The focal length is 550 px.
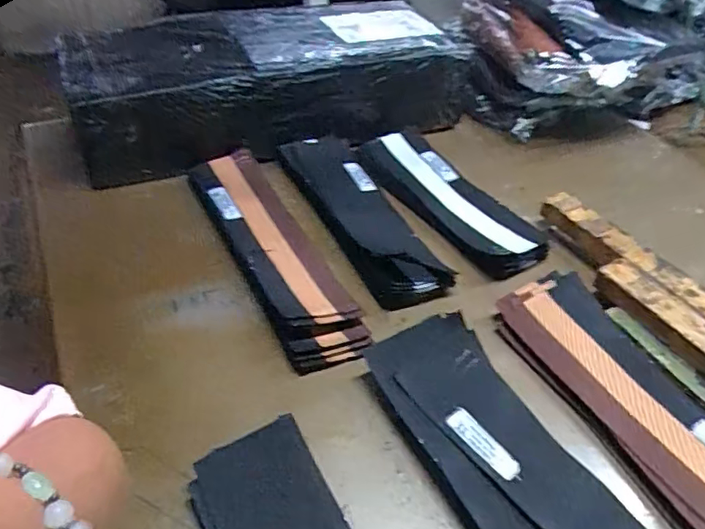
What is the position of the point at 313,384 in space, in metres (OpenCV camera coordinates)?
(-0.034, 0.104, 0.476)

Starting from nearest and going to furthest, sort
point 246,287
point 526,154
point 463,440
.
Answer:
point 463,440, point 246,287, point 526,154

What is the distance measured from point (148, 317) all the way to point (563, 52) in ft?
2.031

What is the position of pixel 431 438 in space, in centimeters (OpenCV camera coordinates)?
(6.1, 13.4, 42.5)

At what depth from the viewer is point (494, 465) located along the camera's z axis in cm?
40.6

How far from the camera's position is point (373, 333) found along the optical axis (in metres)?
0.508

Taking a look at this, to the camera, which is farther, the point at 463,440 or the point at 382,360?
the point at 382,360

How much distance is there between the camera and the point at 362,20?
80.3 cm

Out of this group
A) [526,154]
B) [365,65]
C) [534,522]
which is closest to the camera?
[534,522]

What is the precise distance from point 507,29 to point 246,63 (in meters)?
0.426

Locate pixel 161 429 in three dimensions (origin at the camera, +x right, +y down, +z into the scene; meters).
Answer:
(-0.154, 0.133, 0.445)

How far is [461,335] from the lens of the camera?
476 millimetres

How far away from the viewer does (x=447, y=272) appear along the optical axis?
1.836ft

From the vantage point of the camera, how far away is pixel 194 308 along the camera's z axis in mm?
538

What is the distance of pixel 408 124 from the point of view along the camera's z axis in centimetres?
78.9

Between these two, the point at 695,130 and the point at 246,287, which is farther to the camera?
the point at 695,130

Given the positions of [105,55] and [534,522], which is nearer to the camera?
[534,522]

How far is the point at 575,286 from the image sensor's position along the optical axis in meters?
0.532

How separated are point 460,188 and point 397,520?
416 mm

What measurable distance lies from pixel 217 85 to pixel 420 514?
0.514 metres

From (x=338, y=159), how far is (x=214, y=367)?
0.366m

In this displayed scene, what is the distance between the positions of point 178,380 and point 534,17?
0.702 meters

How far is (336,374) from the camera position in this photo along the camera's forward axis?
1.588 feet
